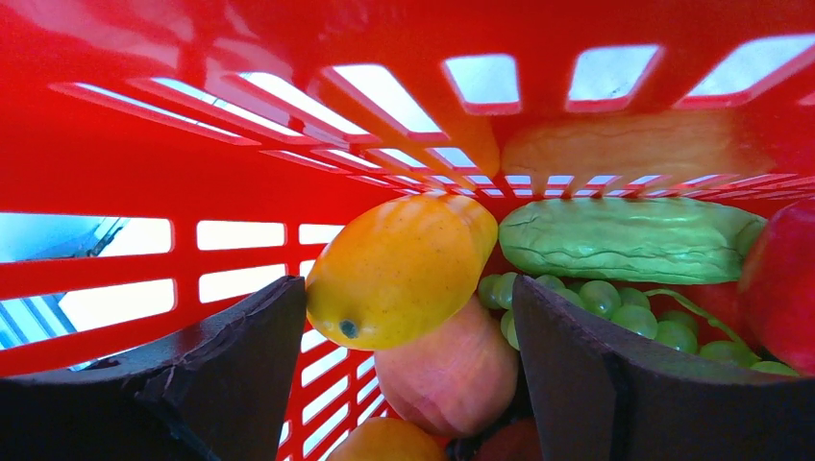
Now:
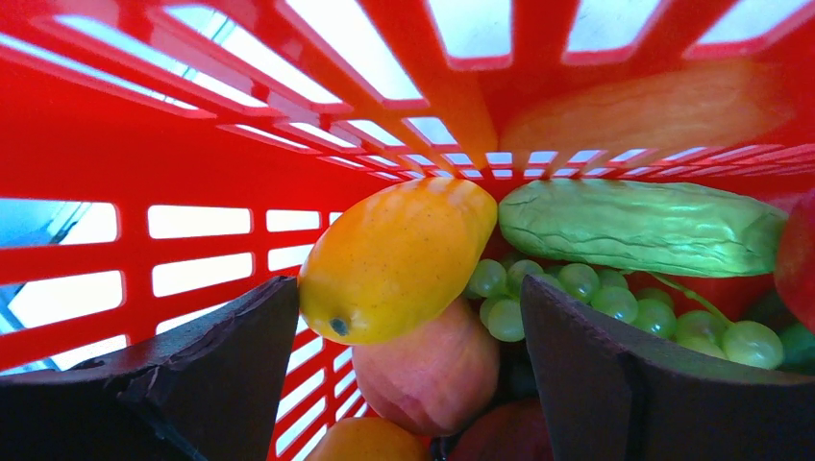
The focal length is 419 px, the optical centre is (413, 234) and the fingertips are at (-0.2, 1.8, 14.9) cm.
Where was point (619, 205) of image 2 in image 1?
[618, 219]
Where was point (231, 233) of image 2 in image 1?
[267, 246]
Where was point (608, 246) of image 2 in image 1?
[611, 259]
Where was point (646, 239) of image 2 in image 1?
[646, 251]
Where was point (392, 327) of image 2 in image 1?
[401, 332]
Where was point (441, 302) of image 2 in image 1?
[449, 310]
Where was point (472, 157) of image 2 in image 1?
[492, 178]
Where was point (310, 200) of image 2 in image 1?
[340, 215]
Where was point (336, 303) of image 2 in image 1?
[347, 306]
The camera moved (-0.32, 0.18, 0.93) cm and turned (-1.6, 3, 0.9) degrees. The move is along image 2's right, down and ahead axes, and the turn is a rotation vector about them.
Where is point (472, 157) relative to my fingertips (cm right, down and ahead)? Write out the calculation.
Same point in image 1: (492, 178)
Lens distortion: small
With the camera's turn undone = (492, 178) rotated by (1.6, -3, -0.9) degrees = (469, 166)
Shift in y = 166 - 157 = 9 px, too small to triangulate
Depth ≈ 15.3 cm
Right of the camera = (x - centre x) · depth / focal length = (472 - 413) · 15.3 / 419 = 2.2 cm
Down from the camera = (y - centre y) · depth / focal length = (157 - 234) · 15.3 / 419 = -2.8 cm
From the fingertips = (right, down, depth) - fingertips = (2.2, -2.8, 15.3) - (-0.2, 1.8, 14.9) = (2.4, -4.6, 0.4) cm
Between the fingers? no
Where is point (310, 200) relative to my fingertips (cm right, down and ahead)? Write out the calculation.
Same point in image 1: (340, 215)
Lens distortion: small
With the camera's turn undone = (340, 215) rotated by (1.6, -3, -0.9) degrees = (317, 204)
Shift in x = 317 - 310 = 7 px, too small to triangulate
Depth ≈ 17.7 cm
Right of the camera = (x - centre x) · depth / focal length = (310 - 413) · 17.7 / 419 = -4.4 cm
Down from the camera = (y - centre y) · depth / focal length = (200 - 234) · 17.7 / 419 = -1.4 cm
From the fingertips = (right, down, depth) - fingertips = (-4.4, -1.4, 17.7) - (-0.2, 1.8, 14.9) = (-4.2, -3.2, 2.8) cm
Between the fingers? no
